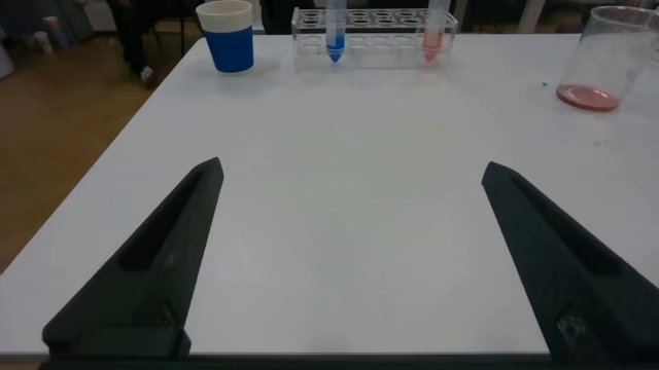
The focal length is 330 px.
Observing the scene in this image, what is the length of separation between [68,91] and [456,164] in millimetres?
2432

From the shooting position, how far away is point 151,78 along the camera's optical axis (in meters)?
2.106

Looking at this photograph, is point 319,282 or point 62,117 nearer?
point 319,282

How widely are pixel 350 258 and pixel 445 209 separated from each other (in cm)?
10.2

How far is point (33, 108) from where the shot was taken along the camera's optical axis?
1.871m

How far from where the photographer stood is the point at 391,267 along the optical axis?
0.838ft

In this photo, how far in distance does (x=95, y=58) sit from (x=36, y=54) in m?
0.464

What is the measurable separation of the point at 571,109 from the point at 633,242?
0.221m

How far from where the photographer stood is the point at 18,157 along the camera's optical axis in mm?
1533

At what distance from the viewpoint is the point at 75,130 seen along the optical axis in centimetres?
170.4

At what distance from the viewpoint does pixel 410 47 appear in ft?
1.630

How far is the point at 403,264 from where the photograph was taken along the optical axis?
0.843ft

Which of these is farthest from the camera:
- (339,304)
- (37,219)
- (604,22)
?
(37,219)

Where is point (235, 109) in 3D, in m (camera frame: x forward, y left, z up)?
(0.430, 0.115, 0.096)

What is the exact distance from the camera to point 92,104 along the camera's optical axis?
189.4cm

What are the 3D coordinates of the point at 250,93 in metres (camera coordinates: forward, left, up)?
(0.463, 0.102, 0.127)

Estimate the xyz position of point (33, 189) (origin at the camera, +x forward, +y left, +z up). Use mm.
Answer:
(1375, 1214, -25)

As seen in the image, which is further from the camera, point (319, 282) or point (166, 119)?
point (166, 119)

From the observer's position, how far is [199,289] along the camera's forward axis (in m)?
0.243

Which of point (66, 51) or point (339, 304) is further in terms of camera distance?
point (66, 51)

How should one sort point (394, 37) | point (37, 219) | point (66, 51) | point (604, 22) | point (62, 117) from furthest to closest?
point (66, 51) > point (62, 117) > point (37, 219) > point (394, 37) > point (604, 22)

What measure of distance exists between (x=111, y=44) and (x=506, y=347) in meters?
3.196

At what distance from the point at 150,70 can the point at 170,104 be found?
1893mm
